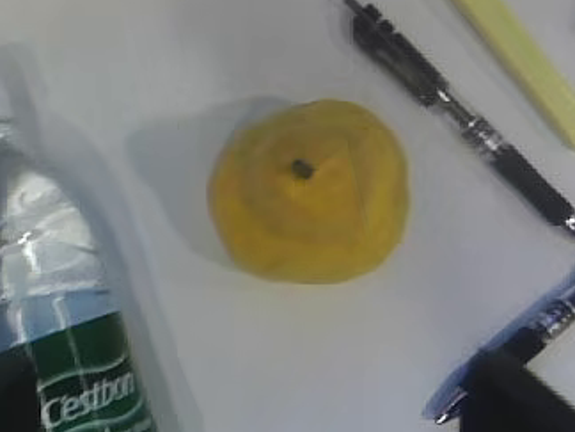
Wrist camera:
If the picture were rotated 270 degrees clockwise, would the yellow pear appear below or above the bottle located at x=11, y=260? above
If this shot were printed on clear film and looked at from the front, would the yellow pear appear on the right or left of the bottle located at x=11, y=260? right
